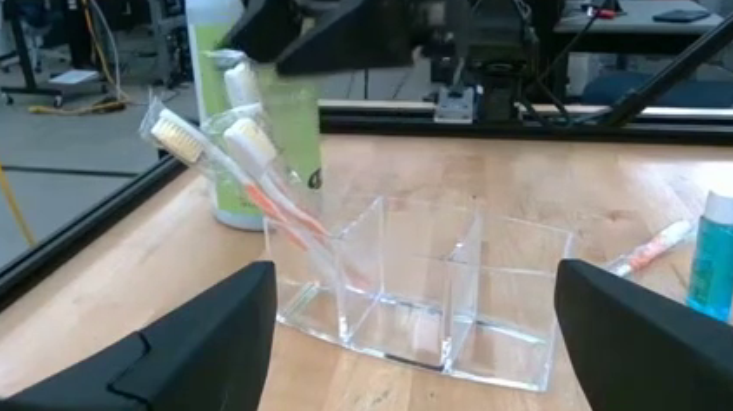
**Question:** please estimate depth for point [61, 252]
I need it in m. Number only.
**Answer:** 0.488

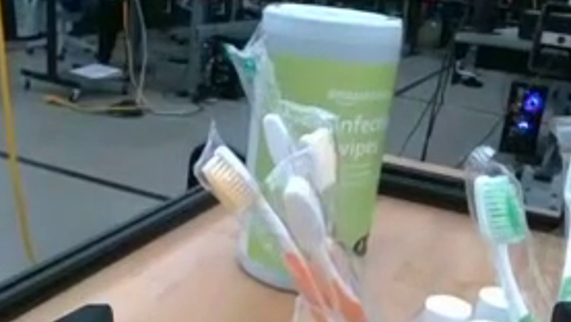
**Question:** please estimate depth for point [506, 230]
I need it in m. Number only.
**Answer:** 0.290

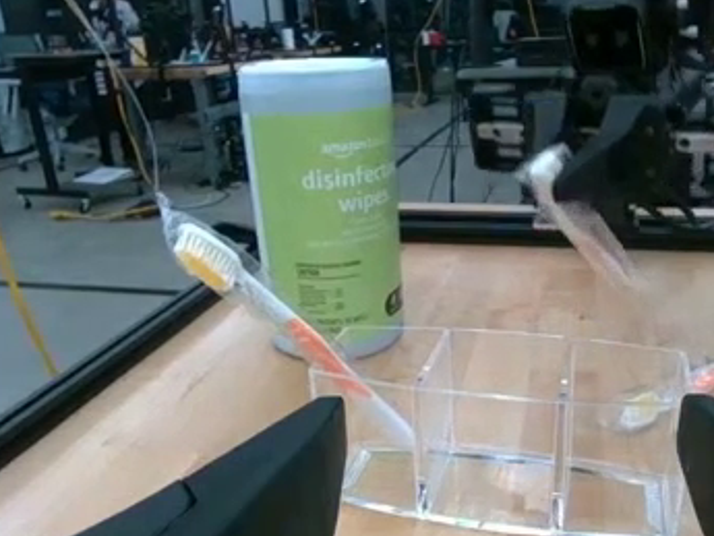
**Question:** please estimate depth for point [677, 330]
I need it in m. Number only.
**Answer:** 0.513

